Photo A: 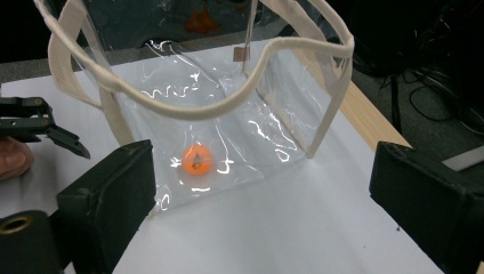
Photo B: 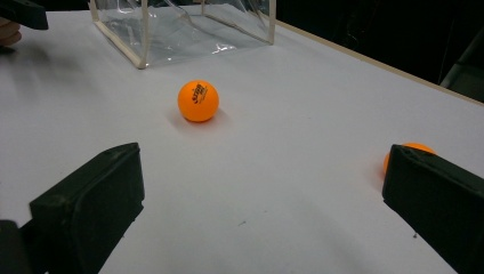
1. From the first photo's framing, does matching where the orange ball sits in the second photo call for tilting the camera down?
Yes
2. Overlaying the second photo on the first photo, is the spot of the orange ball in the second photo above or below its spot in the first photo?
Above
